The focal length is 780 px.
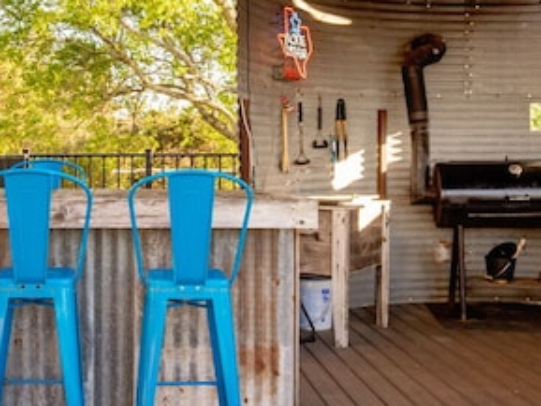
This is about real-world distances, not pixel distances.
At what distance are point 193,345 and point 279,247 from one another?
0.61 metres

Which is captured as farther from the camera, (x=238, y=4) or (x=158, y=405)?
(x=238, y=4)

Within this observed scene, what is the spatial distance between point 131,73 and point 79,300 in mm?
10735

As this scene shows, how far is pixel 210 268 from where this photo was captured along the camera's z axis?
3498 mm

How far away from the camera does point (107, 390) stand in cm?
366

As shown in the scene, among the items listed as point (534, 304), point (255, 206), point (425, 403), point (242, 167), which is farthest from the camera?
point (534, 304)

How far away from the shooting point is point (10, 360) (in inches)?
140

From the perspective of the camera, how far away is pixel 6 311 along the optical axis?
304cm

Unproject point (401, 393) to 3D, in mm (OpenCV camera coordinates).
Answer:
(726, 1085, 4715)

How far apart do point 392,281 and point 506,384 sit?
2623 millimetres

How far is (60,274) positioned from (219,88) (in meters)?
10.5

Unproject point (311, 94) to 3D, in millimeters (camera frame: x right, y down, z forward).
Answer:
(348, -956, 6979)

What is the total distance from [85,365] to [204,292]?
2.98 ft

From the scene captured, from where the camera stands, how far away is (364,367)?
5.26 metres

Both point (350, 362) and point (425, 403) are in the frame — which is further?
point (350, 362)

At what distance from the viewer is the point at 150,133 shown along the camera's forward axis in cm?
1578

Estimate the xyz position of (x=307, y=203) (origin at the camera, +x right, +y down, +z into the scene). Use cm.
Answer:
(16, 0, 368)

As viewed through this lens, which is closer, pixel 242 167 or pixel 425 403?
pixel 425 403

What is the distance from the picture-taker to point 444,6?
762 centimetres

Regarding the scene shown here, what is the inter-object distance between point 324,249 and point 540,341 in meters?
1.75

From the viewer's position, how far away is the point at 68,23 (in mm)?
12627

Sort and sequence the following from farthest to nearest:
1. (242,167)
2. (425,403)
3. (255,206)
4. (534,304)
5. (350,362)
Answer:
(534,304) > (242,167) > (350,362) > (425,403) > (255,206)

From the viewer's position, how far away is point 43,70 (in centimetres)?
1301
